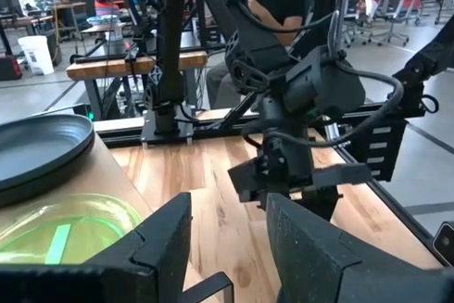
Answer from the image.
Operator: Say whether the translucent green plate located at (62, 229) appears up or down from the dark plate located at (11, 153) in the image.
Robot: Down.
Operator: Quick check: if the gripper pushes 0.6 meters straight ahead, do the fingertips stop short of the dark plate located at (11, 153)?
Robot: No.
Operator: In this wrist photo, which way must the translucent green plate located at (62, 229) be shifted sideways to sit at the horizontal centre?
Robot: Right.
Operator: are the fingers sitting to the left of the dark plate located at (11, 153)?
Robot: No.
